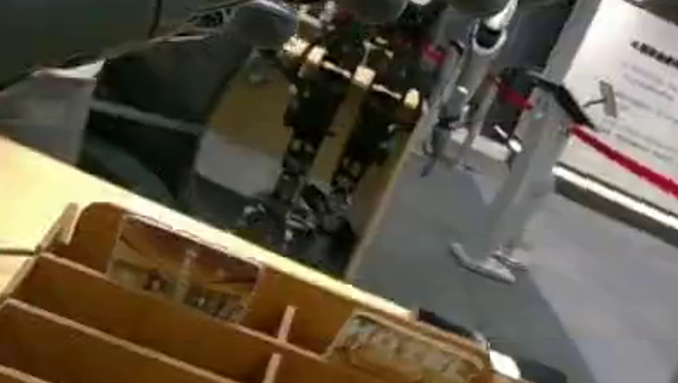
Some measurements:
### Tell me the distance between the camera and the point at [69, 359].
Approx. 26.7 cm.

### Tell me the distance between the camera and the point at [221, 371].
Approx. 29.5 cm.

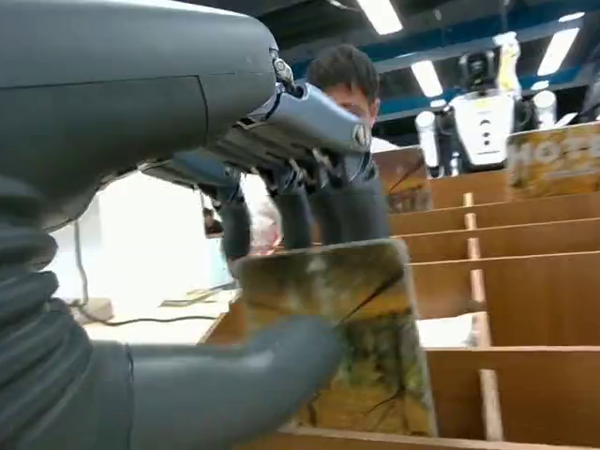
### Tell me the distance between the camera and the point at [592, 149].
Approx. 17.2 cm.

### Tell me the distance between the camera and the point at [588, 201].
Approx. 17.6 cm.

